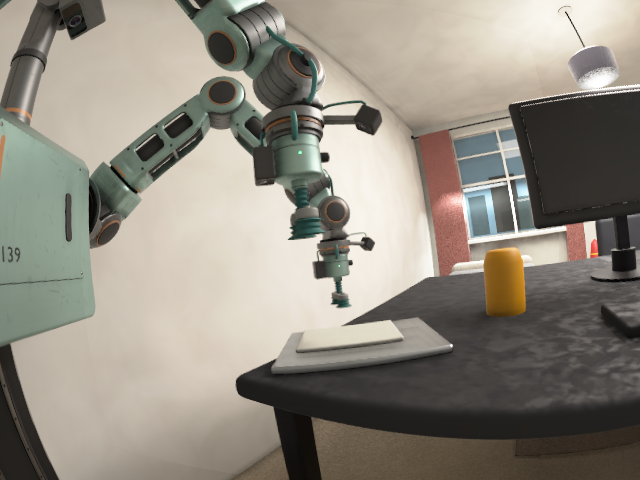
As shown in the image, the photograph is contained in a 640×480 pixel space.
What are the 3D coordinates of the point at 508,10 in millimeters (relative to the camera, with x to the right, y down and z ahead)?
(1491, -1816, 1591)

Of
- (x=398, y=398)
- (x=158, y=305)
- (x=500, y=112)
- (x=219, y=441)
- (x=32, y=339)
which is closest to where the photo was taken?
(x=398, y=398)

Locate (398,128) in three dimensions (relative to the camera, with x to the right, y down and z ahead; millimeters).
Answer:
(1030, -1462, 3722)

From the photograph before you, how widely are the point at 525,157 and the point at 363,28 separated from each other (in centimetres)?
181.1

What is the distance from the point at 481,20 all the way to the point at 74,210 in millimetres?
2809

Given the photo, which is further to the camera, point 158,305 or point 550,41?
point 550,41

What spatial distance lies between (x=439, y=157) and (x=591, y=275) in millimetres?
3521

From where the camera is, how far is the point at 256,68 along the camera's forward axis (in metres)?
0.303

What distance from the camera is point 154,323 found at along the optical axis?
92.0cm

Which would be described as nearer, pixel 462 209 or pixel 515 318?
pixel 515 318

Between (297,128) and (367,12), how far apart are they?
7.184ft

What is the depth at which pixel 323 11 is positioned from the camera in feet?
5.738

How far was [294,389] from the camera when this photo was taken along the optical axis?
45.3 cm

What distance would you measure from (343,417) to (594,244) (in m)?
3.251

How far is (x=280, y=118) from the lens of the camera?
0.964 feet

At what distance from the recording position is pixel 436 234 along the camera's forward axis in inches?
158.63

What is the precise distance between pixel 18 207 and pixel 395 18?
98.36 inches

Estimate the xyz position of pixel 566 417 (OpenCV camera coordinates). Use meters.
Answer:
(0.282, 0.203, 0.225)

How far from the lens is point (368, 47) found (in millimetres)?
2236

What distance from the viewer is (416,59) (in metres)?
2.430

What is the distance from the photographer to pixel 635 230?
3.536ft

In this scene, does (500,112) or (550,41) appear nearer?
(550,41)

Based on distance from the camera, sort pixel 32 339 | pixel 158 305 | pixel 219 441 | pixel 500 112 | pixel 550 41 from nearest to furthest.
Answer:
1. pixel 32 339
2. pixel 158 305
3. pixel 219 441
4. pixel 550 41
5. pixel 500 112
